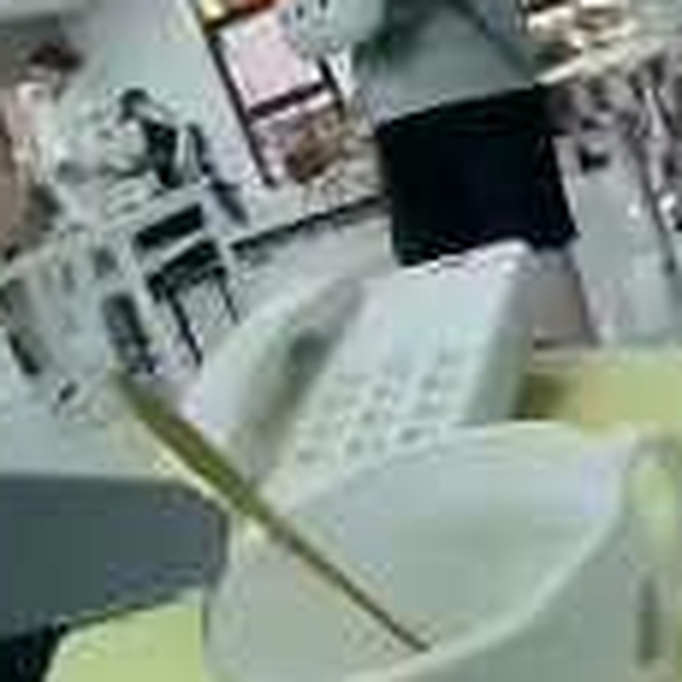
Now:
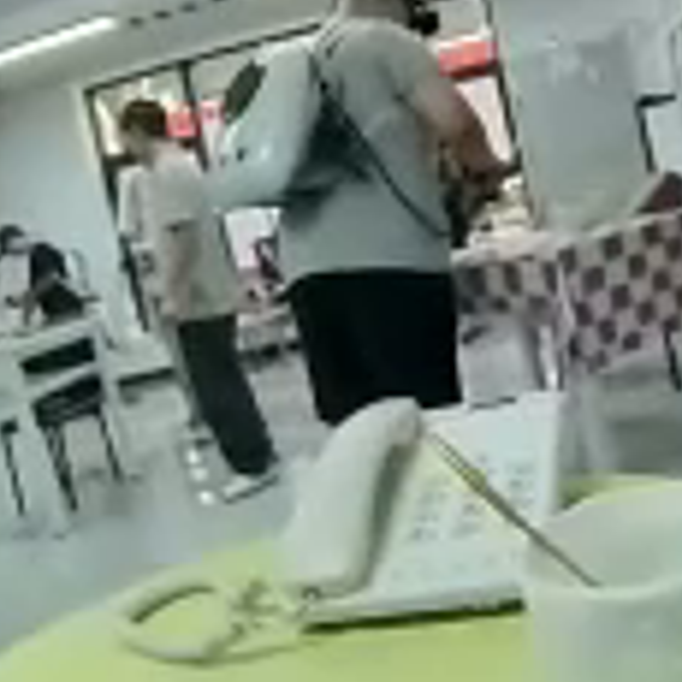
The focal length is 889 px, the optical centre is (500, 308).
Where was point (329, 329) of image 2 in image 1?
[420, 172]
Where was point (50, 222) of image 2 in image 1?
[161, 91]
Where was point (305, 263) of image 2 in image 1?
[388, 106]
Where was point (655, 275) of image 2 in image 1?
out of view
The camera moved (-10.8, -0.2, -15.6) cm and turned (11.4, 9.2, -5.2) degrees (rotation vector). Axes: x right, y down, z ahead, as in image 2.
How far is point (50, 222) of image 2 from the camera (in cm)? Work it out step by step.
Match in image 1: (161, 91)
Lens distortion: too large to triangulate
Depth by eye ≈ 427.7 cm
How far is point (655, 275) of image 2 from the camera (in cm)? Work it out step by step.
Match in image 1: out of view, so can't triangulate
Depth by eye ≈ 230.9 cm
